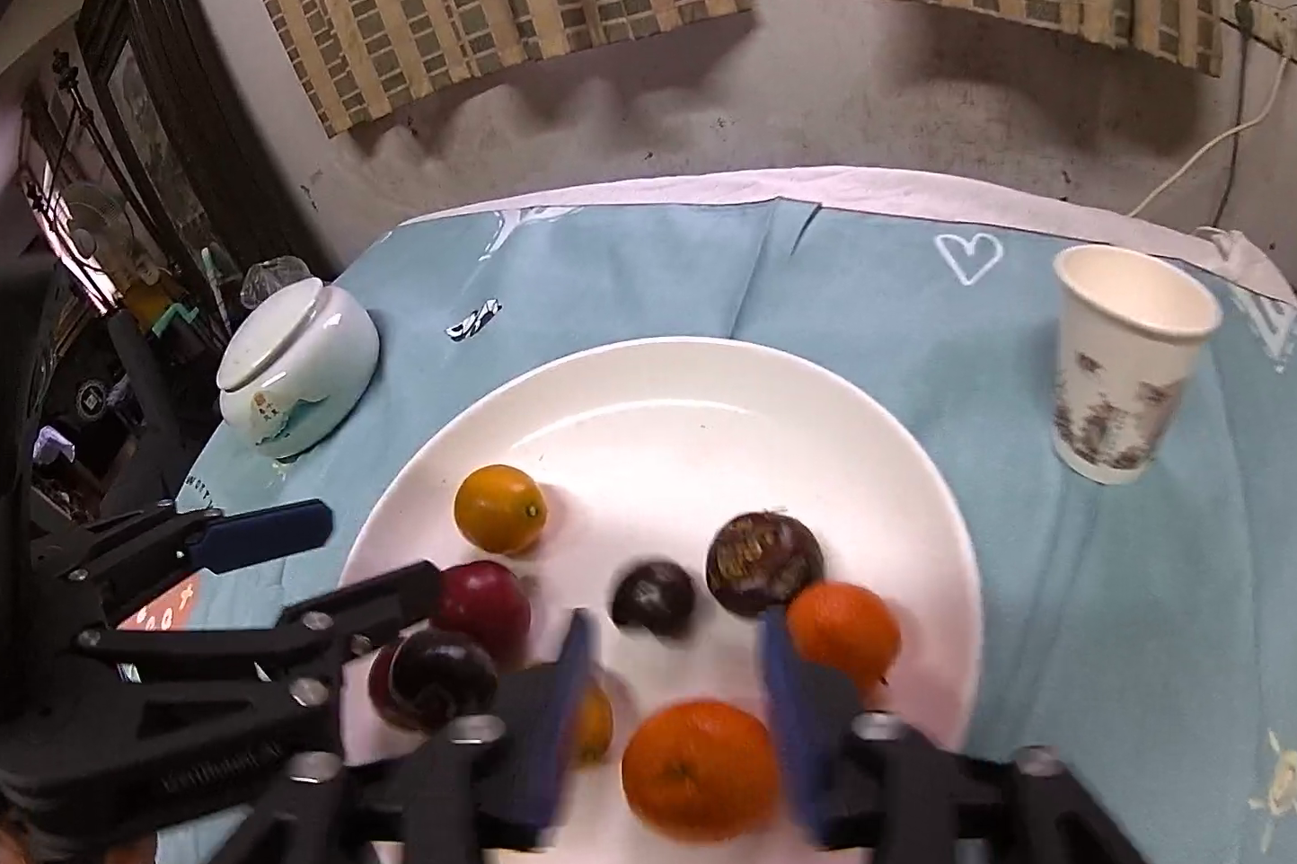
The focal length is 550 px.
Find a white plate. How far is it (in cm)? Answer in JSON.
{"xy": [686, 401], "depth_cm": 24.2}
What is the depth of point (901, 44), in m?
0.54
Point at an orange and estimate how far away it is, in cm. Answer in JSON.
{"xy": [700, 770], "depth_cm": 13.2}
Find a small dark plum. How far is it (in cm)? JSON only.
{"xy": [655, 599], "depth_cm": 18.1}
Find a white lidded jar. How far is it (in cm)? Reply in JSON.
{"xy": [295, 370], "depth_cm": 28.8}
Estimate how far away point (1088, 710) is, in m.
0.14
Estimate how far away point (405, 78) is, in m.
0.69
